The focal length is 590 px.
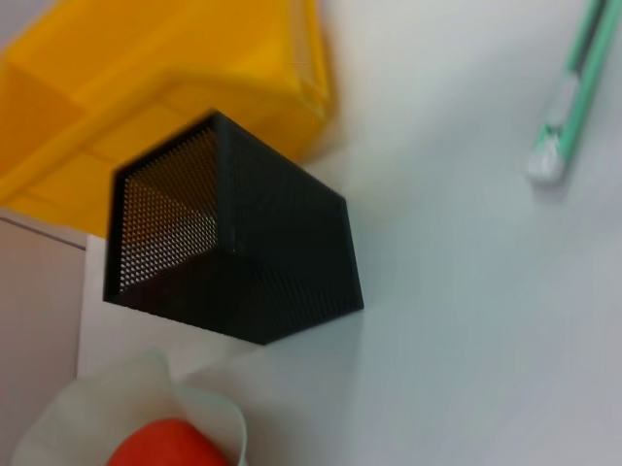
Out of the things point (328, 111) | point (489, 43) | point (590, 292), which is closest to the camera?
point (590, 292)

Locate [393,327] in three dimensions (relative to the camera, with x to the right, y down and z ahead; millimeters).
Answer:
(44, 46, 295)

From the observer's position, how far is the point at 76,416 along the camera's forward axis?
0.353m

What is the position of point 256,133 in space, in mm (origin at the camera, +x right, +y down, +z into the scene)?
(-28, -60, 347)

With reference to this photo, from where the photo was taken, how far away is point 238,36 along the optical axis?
1.430ft

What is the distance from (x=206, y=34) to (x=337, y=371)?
266 millimetres

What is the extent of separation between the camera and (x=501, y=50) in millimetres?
316

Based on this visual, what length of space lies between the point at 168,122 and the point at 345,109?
111 millimetres

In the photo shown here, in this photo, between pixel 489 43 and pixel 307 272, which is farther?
pixel 489 43

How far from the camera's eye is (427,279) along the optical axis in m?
0.293

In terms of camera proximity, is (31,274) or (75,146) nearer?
(75,146)

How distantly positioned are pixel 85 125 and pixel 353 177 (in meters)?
0.151

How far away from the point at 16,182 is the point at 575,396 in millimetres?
317

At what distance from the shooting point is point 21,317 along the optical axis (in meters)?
0.428

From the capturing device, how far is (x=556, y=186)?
0.888ft

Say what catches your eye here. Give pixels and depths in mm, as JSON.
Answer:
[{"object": "bin", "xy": [147, 87], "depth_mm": 300}]

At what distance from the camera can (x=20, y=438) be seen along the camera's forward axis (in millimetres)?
392

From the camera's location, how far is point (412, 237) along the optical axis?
0.307 meters
